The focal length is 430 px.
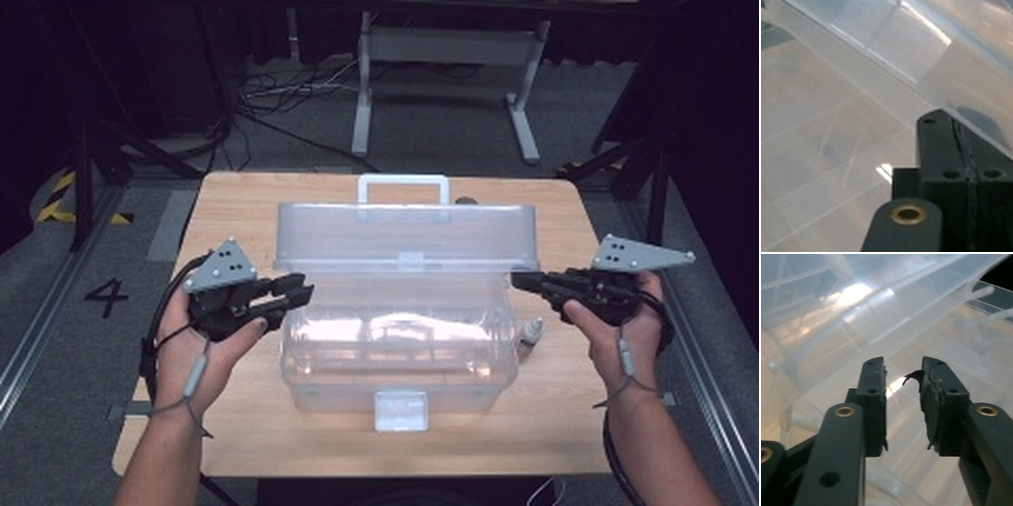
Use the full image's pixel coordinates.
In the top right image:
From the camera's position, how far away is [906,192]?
0.087 meters

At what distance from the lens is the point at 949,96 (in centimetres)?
9.5

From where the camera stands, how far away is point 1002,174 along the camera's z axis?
0.265 feet

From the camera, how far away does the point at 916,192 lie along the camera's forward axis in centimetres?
8.6

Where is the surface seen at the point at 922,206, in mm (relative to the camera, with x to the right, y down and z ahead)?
(6, 14, 73)

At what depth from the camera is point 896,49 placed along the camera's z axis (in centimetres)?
9.7

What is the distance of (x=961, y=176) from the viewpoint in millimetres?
81

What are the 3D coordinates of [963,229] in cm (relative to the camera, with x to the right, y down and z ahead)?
(1.5, 2.0, 8.0)

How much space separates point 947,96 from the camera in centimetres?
9.5

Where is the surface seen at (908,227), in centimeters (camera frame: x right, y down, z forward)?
(0.4, 1.6, 6.8)

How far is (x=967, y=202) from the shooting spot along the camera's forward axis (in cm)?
8.0

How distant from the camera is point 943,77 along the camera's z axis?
96 mm
